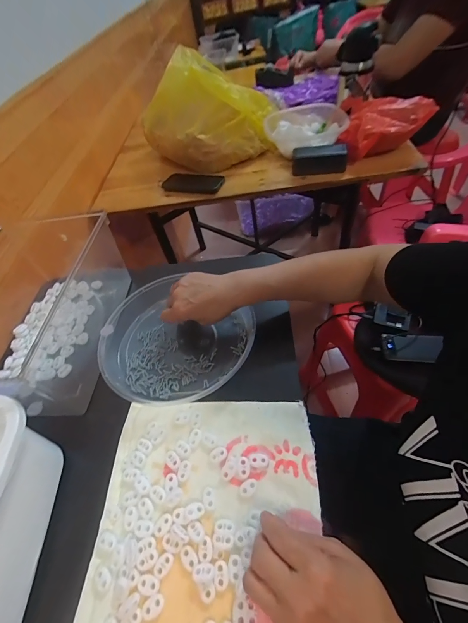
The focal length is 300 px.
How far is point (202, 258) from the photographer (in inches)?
73.43

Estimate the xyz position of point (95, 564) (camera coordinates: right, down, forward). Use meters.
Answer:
(-0.145, 0.264, 0.311)

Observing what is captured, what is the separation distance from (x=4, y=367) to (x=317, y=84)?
1.26m

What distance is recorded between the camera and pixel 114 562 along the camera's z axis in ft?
1.00

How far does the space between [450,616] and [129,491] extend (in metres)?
0.32

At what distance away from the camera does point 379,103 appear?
0.77 meters

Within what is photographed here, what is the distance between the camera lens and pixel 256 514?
0.31 meters

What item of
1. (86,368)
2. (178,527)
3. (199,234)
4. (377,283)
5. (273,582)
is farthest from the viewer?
(199,234)

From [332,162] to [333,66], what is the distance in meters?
0.91

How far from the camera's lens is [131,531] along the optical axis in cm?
32.1

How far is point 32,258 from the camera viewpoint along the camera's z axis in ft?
1.91

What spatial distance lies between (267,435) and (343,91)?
934mm

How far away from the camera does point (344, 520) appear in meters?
0.53

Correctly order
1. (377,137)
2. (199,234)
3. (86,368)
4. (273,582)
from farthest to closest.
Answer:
(199,234) → (377,137) → (86,368) → (273,582)

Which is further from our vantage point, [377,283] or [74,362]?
[74,362]

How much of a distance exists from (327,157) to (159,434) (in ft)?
2.35

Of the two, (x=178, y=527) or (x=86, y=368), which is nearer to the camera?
(x=178, y=527)

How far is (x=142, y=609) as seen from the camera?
28.2cm

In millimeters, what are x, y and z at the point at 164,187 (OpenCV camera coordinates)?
(-194, -346, 826)

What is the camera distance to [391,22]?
1201mm

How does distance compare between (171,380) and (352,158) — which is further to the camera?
(352,158)

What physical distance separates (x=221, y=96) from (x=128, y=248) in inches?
24.59

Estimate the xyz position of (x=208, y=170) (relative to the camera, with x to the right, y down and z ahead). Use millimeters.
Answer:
(-75, -410, 867)
